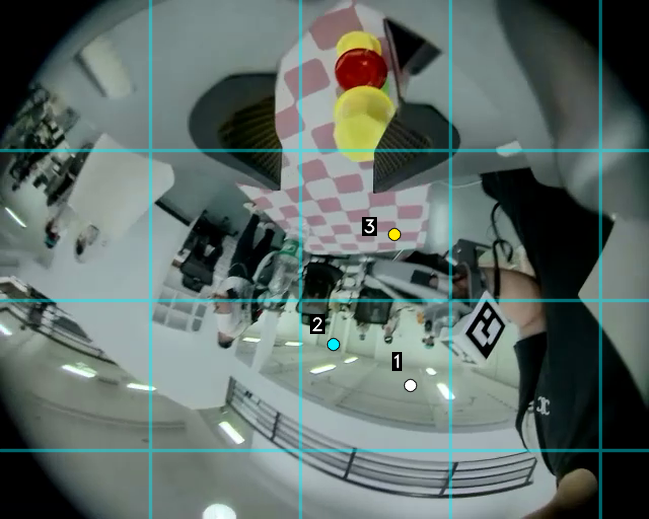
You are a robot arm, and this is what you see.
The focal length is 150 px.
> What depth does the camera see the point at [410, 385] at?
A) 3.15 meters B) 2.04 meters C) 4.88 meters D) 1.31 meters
A
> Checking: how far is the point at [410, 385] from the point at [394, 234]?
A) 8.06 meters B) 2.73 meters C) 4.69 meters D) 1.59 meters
C
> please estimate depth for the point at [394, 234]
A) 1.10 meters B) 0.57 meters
B
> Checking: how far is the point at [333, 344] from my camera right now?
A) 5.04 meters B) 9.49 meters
A
